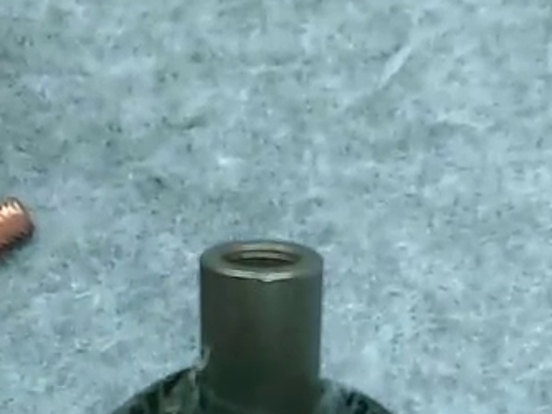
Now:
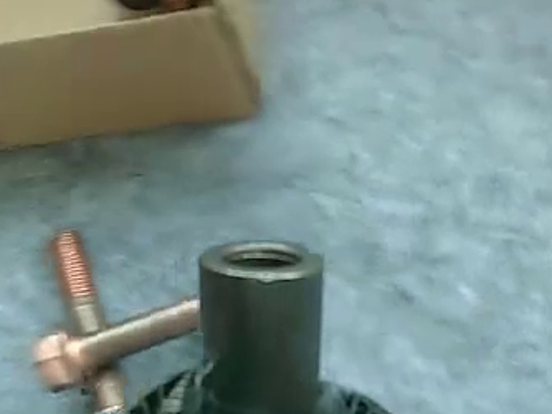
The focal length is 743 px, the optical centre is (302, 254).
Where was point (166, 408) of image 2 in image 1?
on the gripper
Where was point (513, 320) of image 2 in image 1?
[301, 180]
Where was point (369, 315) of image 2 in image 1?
[133, 219]
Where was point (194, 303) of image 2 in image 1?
out of view
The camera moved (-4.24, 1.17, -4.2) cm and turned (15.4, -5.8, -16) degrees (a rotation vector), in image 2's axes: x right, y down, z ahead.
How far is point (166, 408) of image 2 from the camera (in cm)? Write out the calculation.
Match in image 1: it moves with the camera, so can't triangulate
Estimated depth ~ 11.2 cm
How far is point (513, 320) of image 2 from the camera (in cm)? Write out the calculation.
Match in image 1: (301, 180)
Lens distortion: small
With the camera's turn undone = (301, 180) rotated by (-15.4, 5.8, 16) degrees = (369, 392)
Shift in x = 369 - 513 = -144 px
Pixels from centre = 369 - 302 = 67 px
Depth = (focal length * move right - pixels from centre * move ahead) / shift = (743 * (-4.24) - 67 * (-4.2)) / (-144) = (-3150.32 - (-281.4)) / (-144) = -2868.92 / (-144) = 19.9 cm
